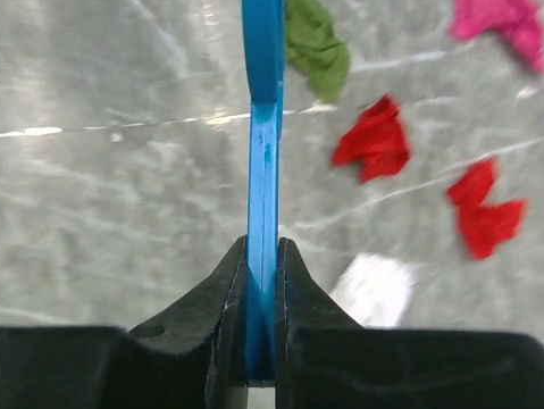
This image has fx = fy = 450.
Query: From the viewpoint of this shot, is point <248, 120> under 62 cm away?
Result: Yes
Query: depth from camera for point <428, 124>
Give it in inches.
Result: 15 in
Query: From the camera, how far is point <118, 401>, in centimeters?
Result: 3 cm
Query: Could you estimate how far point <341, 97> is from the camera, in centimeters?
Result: 37 cm
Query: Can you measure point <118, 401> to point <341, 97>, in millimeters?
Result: 357 mm
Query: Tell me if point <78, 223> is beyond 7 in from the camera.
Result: Yes
